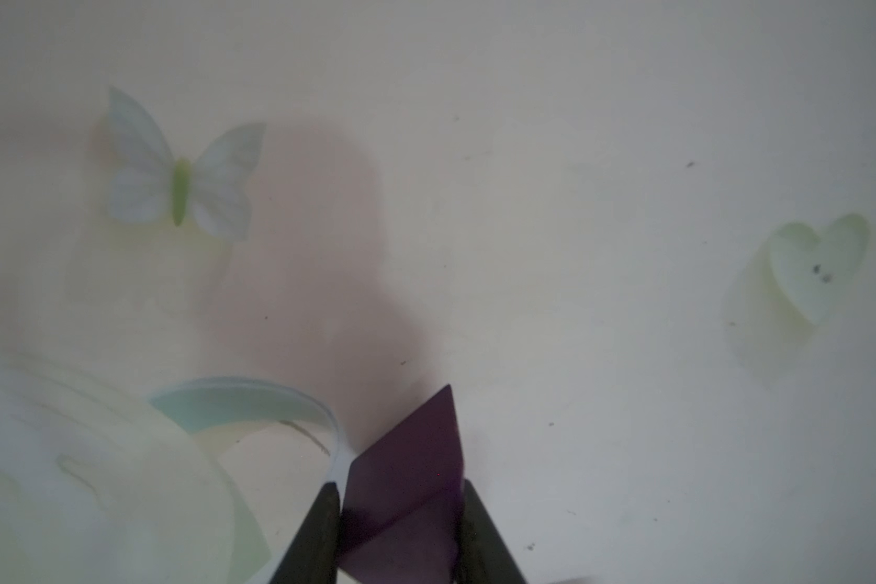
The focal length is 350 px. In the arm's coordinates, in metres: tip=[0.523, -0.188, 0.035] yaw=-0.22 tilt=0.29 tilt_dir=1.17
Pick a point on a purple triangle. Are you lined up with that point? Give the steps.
Purple triangle: pixel (397, 550)
Going straight down, the gripper lands at: (399, 502)
Offset right in the picture ≈ -0.001 m
Offset up in the picture ≈ 0.002 m
Picture right, in the arm's axes = (cos(yaw), sin(yaw)) = (cos(-0.22), sin(-0.22)) = (0.976, -0.218)
Picture up, in the arm's axes = (-sin(yaw), cos(yaw)) = (0.218, 0.976)
Move = offset right × picture right + offset up × picture up = -0.001 × (0.976, -0.218) + 0.002 × (0.218, 0.976) = (-0.001, 0.002) m
New position = tip + move = (0.523, -0.188) + (-0.001, 0.002) = (0.522, -0.186) m
Length of the move = √((-0.001)² + 0.002²) = 0.002 m
Lined up (within 0.02 m)? 0.002 < 0.02, so yes
